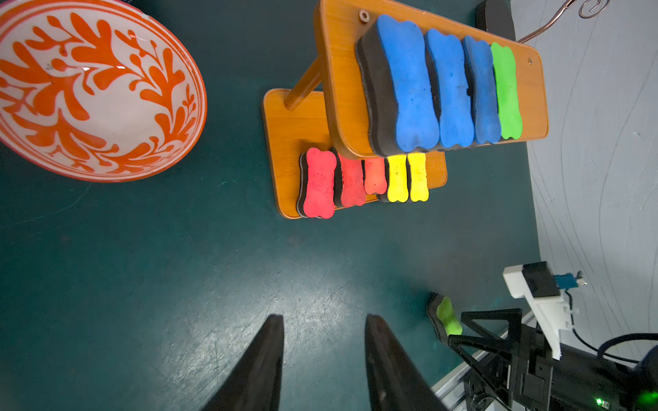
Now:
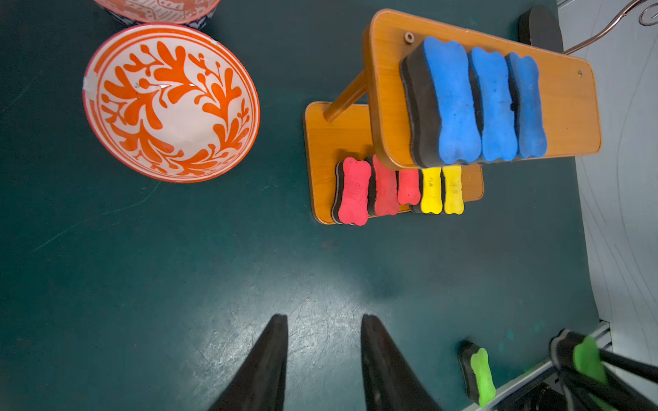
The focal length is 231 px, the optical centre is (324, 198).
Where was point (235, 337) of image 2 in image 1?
[196, 347]
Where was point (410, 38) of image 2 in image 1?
[365, 17]
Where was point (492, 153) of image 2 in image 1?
[450, 139]
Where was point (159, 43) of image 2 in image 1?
[74, 15]
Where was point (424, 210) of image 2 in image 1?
[390, 198]
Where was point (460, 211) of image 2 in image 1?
[425, 198]
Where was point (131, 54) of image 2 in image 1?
[34, 28]
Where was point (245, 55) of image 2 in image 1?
[191, 35]
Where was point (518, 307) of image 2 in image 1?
[479, 285]
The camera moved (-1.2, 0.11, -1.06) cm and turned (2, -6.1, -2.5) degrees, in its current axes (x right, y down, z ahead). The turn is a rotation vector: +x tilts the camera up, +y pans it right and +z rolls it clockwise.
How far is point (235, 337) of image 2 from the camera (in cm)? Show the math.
Match in image 1: (196, 347)
Lens distortion: small, but non-square pixels can throw off triangulation
Estimated depth: about 23.0 cm
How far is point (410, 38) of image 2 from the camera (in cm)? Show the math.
Match in image 1: (365, 17)
Lens distortion: small, but non-square pixels can throw off triangulation
Estimated depth: about 15.3 cm
